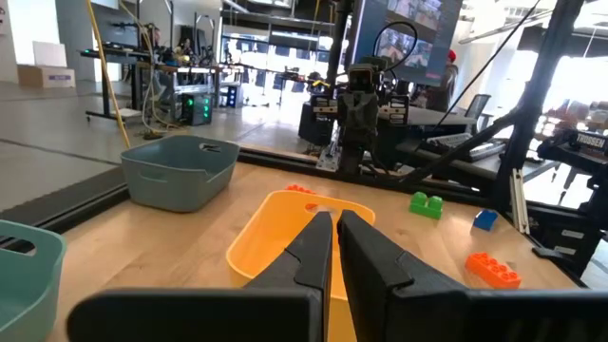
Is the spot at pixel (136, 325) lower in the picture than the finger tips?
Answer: yes
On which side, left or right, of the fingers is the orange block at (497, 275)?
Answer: right
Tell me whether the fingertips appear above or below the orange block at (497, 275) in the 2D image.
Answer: above
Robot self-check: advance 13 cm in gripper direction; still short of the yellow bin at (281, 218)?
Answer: yes
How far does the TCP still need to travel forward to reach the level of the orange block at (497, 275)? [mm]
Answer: 255 mm
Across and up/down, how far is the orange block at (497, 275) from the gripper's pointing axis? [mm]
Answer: right by 254 mm, then down by 221 mm
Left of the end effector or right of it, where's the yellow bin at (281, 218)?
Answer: left
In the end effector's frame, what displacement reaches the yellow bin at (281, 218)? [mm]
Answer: left by 46 mm, then down by 152 mm, then forward by 292 mm
